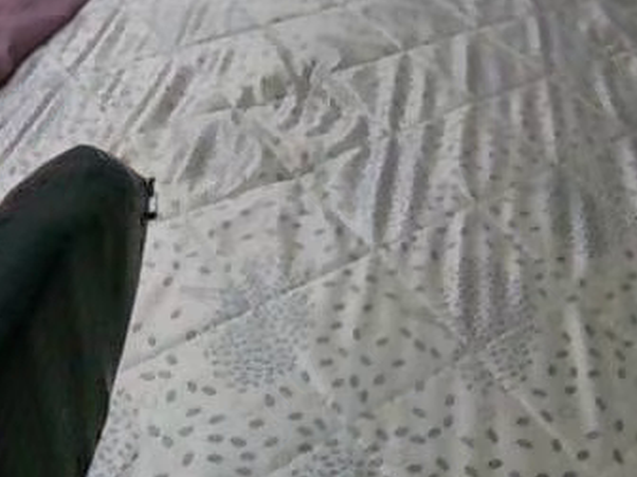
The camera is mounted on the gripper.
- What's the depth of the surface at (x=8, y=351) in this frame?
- ~0.064 meters
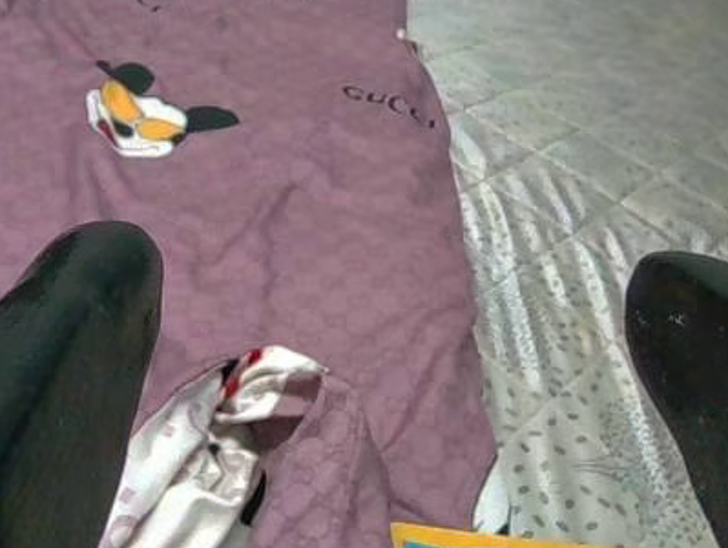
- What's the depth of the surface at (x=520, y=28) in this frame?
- ~0.995 meters
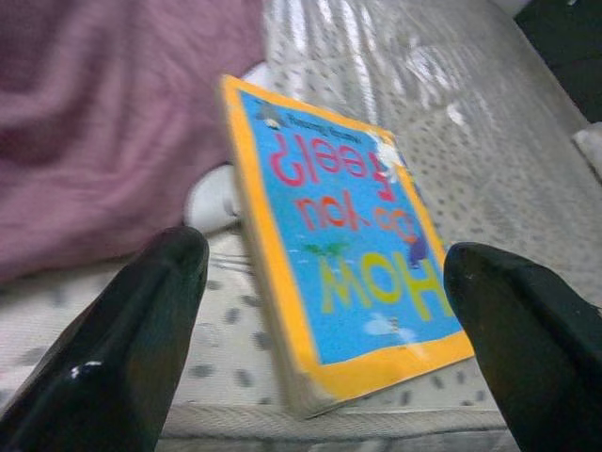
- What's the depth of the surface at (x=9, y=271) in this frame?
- ~0.114 meters
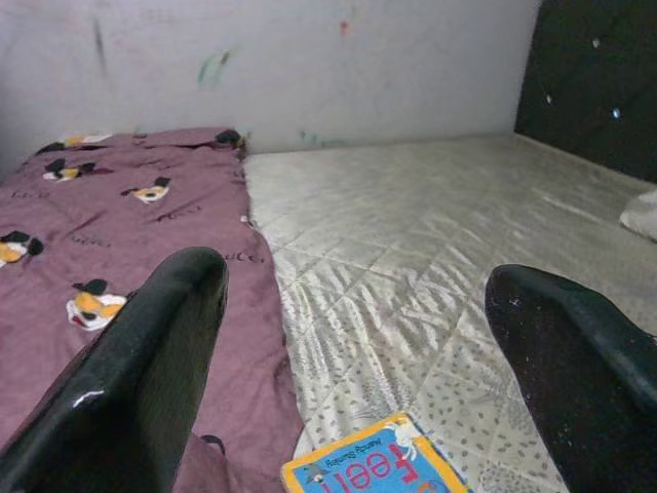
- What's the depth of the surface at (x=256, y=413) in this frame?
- ~0.469 meters
